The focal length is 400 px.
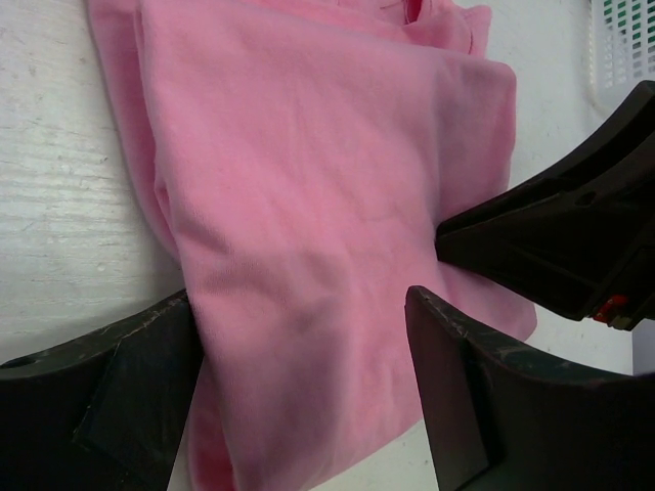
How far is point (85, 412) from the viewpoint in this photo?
0.07 metres

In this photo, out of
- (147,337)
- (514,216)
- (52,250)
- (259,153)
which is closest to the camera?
(147,337)

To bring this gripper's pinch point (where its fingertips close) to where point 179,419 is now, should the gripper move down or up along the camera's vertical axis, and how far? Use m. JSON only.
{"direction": "down", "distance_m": 0.035}

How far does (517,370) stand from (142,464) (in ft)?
0.29

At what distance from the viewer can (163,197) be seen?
0.437ft

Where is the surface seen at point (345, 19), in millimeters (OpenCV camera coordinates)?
(12, -110, 192)

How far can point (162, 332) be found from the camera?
0.356ft

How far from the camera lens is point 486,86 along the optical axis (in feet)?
0.74

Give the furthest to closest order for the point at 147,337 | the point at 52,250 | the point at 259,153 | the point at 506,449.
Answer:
the point at 259,153, the point at 52,250, the point at 147,337, the point at 506,449

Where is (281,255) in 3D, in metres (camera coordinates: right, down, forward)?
(-0.014, 0.002, 0.149)

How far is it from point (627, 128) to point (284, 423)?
198 millimetres

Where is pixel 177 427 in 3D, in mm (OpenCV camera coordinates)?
(-43, 53, 120)

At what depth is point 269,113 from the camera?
0.15m

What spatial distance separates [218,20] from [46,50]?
54mm

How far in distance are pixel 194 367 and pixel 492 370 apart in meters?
0.10

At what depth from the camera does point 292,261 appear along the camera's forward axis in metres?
0.15

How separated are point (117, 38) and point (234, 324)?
0.10 meters

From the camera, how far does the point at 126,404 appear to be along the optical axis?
8.9cm

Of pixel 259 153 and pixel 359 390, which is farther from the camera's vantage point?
pixel 359 390

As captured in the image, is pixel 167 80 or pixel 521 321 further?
pixel 521 321

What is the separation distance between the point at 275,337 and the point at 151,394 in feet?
0.18

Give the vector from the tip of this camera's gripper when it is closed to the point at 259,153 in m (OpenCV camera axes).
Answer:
(-0.017, -0.052, 0.001)

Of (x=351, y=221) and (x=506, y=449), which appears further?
(x=351, y=221)

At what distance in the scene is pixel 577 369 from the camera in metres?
0.07

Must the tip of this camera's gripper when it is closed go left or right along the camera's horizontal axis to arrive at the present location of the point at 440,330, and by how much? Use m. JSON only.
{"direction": "right", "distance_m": 0.037}

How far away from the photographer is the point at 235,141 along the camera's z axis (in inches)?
5.62

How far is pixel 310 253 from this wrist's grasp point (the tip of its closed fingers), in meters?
0.02
